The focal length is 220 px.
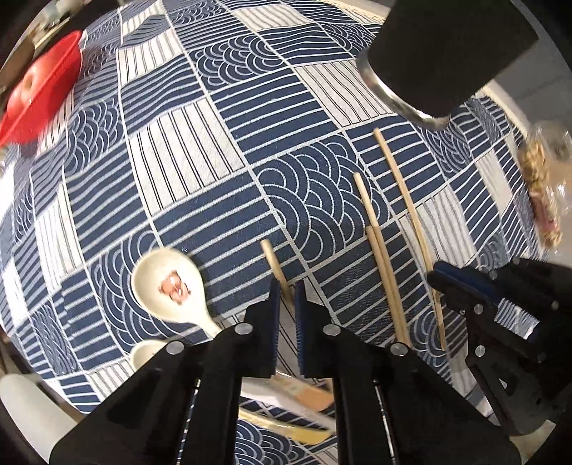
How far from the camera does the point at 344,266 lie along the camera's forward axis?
0.14m

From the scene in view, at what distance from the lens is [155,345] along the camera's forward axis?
0.369 feet

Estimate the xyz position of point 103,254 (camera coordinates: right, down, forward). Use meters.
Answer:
(-0.130, 0.015, 0.118)

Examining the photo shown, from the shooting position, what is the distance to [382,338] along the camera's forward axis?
0.433 ft

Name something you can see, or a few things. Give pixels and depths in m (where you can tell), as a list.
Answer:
- blue patterned tablecloth (221, 117): 0.139 m
- black holder cup (443, 53)
- red basket (42, 93)
- snack packet (540, 186)
- white ceramic spoon (168, 282): 0.118 m

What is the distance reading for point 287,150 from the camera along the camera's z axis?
0.14m

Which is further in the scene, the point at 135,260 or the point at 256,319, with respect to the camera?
the point at 135,260

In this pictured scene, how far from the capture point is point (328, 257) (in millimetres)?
135

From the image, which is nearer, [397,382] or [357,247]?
[397,382]

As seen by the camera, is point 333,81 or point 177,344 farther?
point 333,81

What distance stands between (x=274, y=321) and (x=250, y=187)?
83 millimetres

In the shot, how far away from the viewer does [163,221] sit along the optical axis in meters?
0.13

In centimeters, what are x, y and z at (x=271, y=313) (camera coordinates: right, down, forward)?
(-0.6, 3.4, 8.9)

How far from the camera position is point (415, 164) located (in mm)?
151

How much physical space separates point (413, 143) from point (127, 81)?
0.27m

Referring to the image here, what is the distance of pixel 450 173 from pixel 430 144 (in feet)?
0.11

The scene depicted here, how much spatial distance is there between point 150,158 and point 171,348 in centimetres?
12.7

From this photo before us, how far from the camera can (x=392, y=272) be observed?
13.6 centimetres
